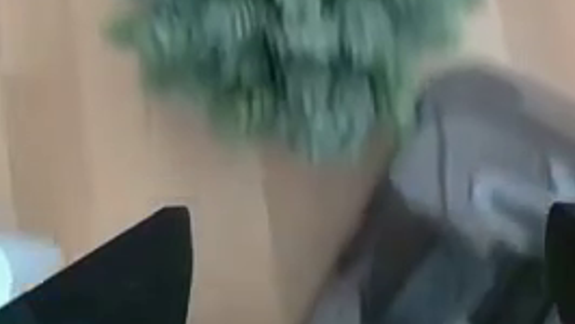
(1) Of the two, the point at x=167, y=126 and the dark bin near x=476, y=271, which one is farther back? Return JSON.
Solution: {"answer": "point at x=167, y=126"}
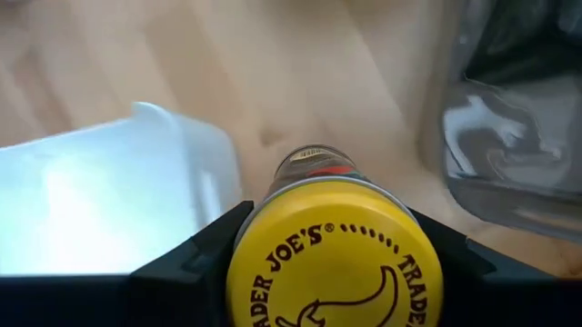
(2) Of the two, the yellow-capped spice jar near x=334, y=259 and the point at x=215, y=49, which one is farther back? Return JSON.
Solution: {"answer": "point at x=215, y=49"}
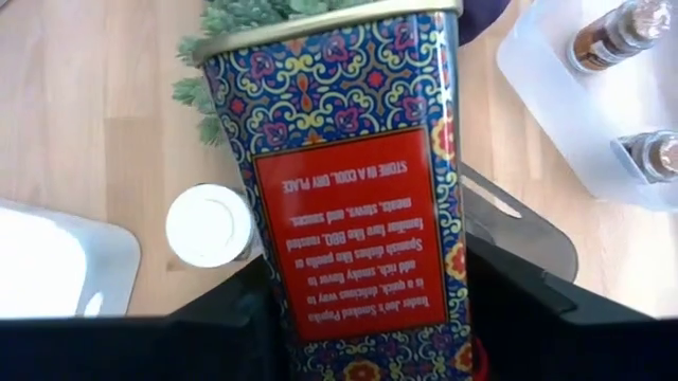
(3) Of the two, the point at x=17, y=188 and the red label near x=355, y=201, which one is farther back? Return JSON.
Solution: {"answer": "point at x=17, y=188"}
